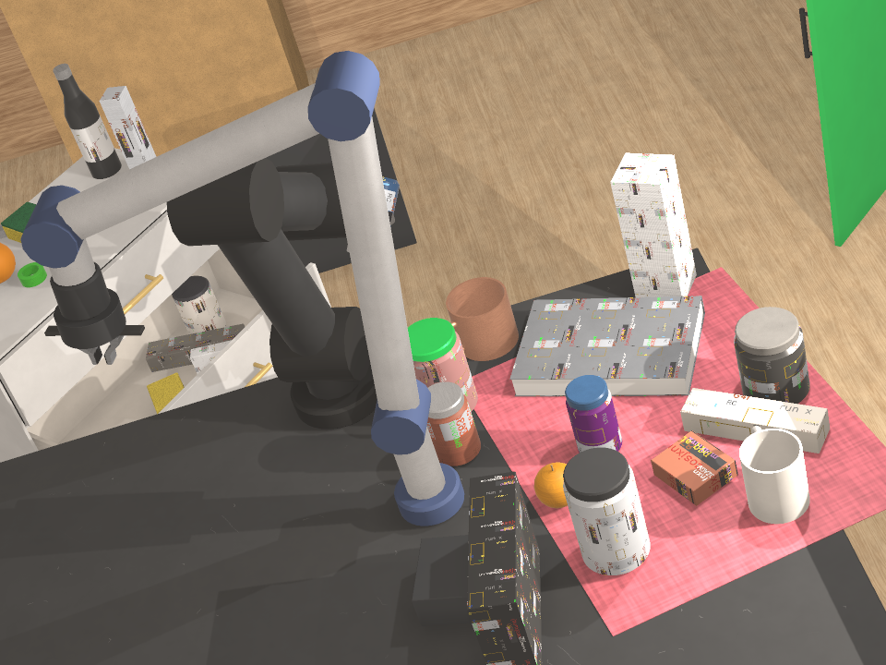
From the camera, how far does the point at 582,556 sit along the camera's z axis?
2.10 m

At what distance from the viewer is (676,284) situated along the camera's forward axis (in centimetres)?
241.7

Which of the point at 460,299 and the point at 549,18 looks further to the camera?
the point at 549,18

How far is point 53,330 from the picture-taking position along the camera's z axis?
213.3 centimetres

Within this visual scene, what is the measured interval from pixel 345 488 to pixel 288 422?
18.2 cm

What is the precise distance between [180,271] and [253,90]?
43.15 inches

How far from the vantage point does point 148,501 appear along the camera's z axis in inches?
94.57

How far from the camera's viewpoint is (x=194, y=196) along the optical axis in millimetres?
2085

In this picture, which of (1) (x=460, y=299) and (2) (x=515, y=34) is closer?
(1) (x=460, y=299)

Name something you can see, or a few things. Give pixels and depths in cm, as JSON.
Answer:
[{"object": "jar", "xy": [592, 414], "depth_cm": 218.3}]

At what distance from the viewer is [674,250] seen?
2381 millimetres

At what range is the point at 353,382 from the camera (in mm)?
2422

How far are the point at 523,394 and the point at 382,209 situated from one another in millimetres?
538

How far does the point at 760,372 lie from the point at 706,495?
18.0 centimetres

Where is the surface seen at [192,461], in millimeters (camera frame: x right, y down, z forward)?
(-365, 187, 2445)

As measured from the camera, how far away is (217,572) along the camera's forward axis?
2.26 metres

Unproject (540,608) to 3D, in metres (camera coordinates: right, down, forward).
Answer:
(0.120, 0.340, 2.074)
